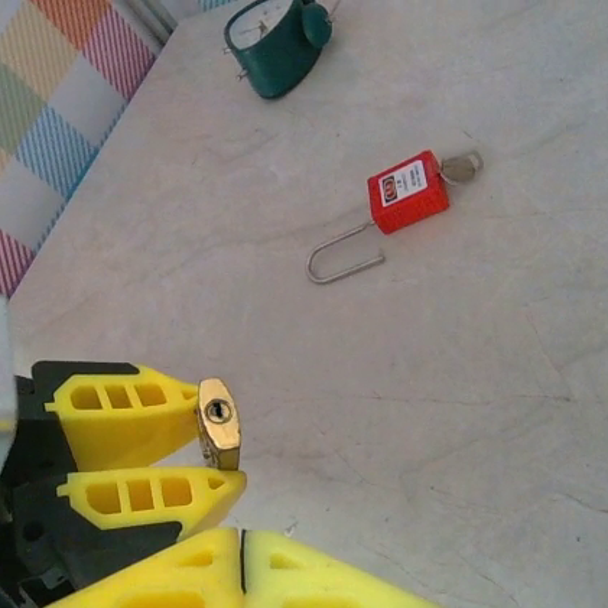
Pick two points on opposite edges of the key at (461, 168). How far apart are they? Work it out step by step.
Physical size ≈ 2.6 cm
Edges: (443, 175), (482, 162)
Size in the image = √((482 − 443)² + (175 − 162)²) = 41 px
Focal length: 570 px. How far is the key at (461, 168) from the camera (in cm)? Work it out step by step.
Depth = focal length × physical size ÷ size in the image = 570 × 2.6 ÷ 41 = 36.1 cm
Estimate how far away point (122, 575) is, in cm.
7.5
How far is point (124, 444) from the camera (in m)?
0.202
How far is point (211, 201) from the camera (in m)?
0.532
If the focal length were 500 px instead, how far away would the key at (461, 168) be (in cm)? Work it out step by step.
Depth = focal length × physical size ÷ size in the image = 500 × 2.6 ÷ 41 = 31.7 cm
